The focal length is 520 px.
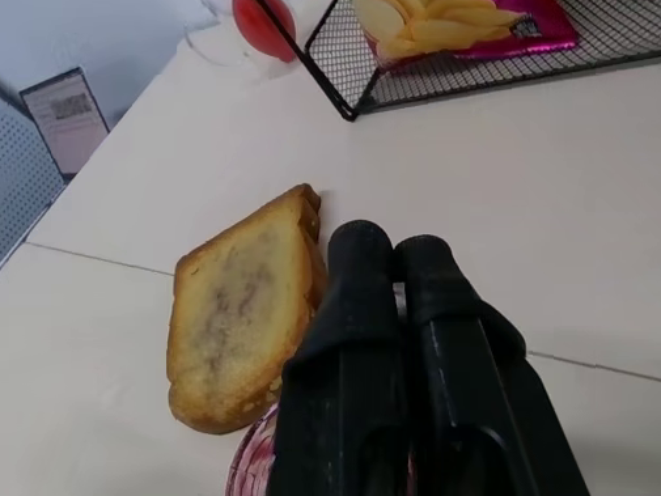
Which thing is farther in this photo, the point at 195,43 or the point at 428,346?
the point at 195,43

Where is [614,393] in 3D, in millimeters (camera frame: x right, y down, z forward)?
(97, 50, 177)

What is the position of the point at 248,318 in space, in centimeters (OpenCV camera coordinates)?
(-4.4, 3.8, 28.1)

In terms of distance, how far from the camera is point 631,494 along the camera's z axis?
15.9 centimetres

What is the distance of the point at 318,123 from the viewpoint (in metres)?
0.397

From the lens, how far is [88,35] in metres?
0.906

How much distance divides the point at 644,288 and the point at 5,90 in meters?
1.547

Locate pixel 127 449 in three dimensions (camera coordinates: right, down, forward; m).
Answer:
(-0.117, 0.116, 0.304)

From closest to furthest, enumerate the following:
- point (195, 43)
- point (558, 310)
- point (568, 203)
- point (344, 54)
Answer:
1. point (558, 310)
2. point (568, 203)
3. point (344, 54)
4. point (195, 43)

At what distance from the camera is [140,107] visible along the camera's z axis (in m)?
0.695

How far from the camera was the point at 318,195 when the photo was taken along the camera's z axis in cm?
34.2

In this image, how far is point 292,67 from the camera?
1.600 feet

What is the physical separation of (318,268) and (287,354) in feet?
0.176

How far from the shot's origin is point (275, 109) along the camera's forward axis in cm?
45.8

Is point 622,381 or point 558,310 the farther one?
point 558,310

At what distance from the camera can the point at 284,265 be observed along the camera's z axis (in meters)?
0.290

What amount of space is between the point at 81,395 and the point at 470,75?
33.9 cm

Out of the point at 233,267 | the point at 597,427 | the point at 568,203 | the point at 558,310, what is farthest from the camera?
the point at 233,267

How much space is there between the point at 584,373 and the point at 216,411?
167mm

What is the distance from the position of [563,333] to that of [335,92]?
0.228 m

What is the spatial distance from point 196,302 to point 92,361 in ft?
0.414

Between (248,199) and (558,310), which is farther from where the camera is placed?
(248,199)

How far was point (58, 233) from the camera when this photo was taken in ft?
1.929
